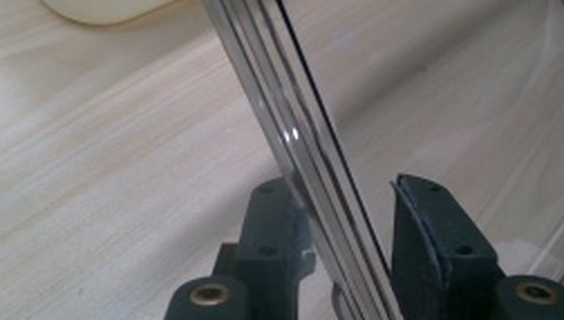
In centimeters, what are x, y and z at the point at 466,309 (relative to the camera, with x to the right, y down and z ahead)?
(3.0, 2.4, 7.5)

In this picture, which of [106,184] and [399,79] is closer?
[106,184]

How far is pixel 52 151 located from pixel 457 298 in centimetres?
15.3

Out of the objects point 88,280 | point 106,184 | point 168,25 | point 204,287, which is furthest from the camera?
point 168,25

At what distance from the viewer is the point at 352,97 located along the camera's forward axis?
0.218 meters

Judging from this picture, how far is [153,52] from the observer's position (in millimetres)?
214

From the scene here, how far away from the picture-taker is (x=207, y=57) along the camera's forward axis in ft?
0.713

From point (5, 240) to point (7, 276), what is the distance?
13 millimetres

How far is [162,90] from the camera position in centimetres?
20.3

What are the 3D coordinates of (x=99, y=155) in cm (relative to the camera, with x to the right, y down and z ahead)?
(-6.7, -0.1, 18.1)

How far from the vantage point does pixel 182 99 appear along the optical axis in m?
0.201

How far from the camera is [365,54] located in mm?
236

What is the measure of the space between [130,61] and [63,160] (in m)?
0.054

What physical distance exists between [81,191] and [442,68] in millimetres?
173

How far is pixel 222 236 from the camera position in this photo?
0.169 m

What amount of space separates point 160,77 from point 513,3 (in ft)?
0.690

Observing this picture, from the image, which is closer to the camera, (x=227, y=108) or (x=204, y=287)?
(x=204, y=287)

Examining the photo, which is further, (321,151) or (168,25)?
(168,25)

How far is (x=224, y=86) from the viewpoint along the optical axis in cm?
20.9

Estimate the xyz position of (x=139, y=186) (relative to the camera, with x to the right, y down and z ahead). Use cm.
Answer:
(-5.1, 1.0, 17.6)

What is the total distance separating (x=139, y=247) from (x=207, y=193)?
0.031 m

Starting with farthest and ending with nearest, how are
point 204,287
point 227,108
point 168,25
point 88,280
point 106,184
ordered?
point 168,25
point 227,108
point 106,184
point 88,280
point 204,287

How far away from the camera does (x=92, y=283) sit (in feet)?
0.503
